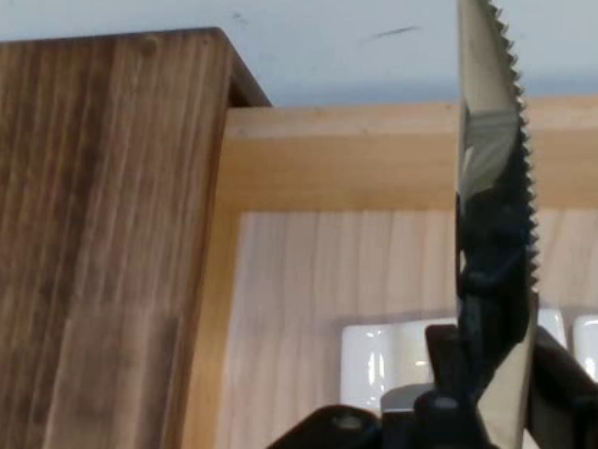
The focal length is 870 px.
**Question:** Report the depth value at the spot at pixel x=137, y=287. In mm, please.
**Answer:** 358 mm.

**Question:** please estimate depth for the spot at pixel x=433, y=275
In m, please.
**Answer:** That's 0.451 m.

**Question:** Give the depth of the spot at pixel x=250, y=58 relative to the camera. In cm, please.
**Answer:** Maybe 53.9 cm.

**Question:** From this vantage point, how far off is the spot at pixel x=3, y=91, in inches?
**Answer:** 16.3 in.

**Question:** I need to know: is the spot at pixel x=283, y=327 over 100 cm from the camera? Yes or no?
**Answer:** No.

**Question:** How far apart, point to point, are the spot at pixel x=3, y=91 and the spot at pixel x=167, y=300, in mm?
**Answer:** About 140 mm, straight-line.

